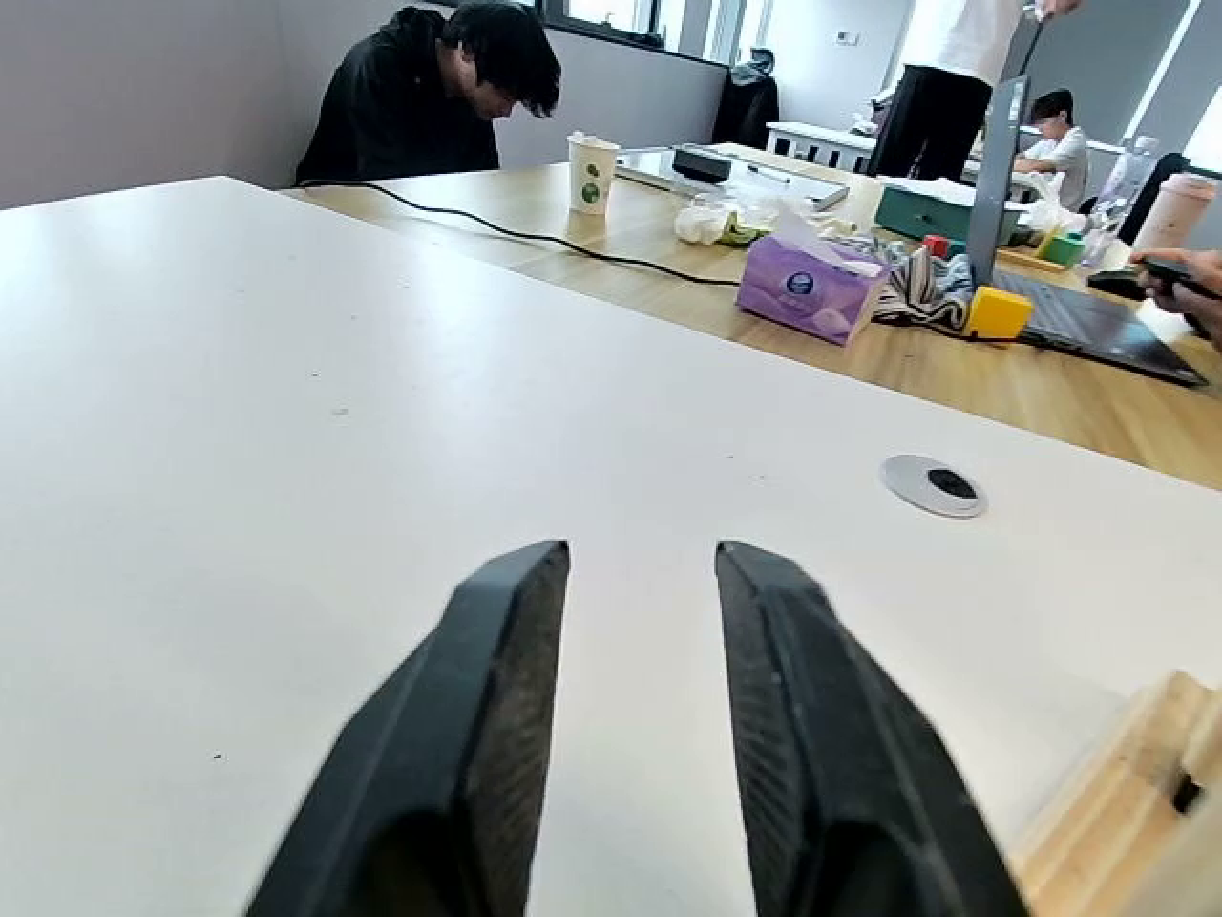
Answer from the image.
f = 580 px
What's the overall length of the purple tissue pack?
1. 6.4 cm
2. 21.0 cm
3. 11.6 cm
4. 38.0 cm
3. 11.6 cm
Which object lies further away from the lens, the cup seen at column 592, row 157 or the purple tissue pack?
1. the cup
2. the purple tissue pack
1. the cup
